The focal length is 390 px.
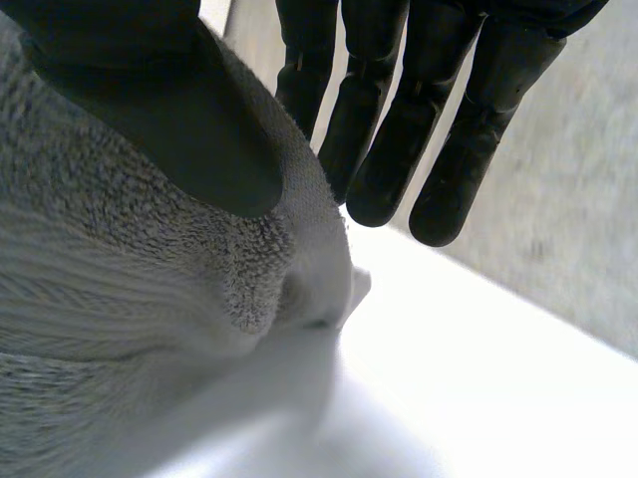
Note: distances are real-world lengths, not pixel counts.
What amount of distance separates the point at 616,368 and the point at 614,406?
0.080 meters

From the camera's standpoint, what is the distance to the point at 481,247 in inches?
23.35

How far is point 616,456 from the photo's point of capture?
0.333 metres

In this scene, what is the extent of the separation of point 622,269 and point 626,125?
177mm

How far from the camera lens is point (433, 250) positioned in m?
0.625

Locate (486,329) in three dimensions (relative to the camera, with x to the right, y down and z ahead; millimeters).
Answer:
(202, 110, 460)

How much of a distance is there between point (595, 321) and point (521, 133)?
27.0cm

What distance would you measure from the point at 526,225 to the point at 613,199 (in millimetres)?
104

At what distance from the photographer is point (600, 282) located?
50.4 cm

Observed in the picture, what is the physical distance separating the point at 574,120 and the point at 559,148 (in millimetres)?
38

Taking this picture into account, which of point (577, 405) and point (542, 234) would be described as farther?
point (542, 234)

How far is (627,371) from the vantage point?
0.449 meters

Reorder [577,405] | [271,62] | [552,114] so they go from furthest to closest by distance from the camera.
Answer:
[271,62] → [552,114] → [577,405]

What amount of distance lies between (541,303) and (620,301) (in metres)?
0.089

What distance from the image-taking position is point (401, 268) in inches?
21.03

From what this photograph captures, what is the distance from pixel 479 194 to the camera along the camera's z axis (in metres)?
0.589

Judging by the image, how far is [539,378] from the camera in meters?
0.399

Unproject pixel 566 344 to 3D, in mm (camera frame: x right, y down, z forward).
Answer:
(308, 133, 476)

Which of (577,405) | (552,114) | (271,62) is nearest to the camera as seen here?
(577,405)

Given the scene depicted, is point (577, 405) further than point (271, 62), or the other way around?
point (271, 62)

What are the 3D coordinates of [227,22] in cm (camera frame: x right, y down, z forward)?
(-20.1, -49.0, 89.5)

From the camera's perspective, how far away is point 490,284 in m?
0.566
